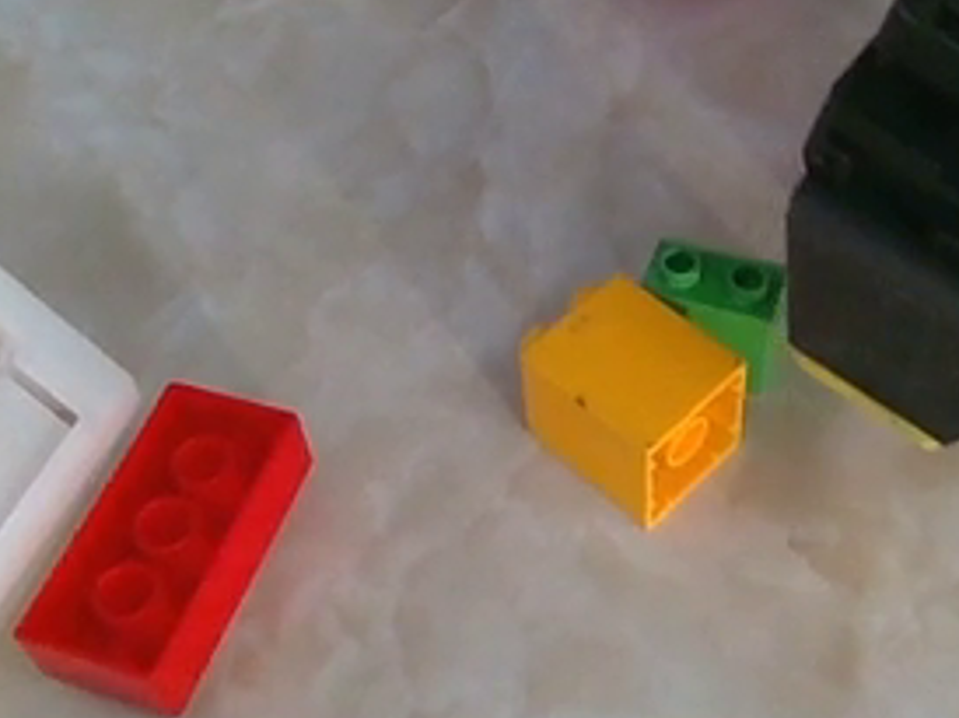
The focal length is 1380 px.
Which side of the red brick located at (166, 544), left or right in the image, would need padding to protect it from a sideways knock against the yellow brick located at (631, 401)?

right

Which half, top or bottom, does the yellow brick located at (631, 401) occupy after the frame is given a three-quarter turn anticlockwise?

bottom

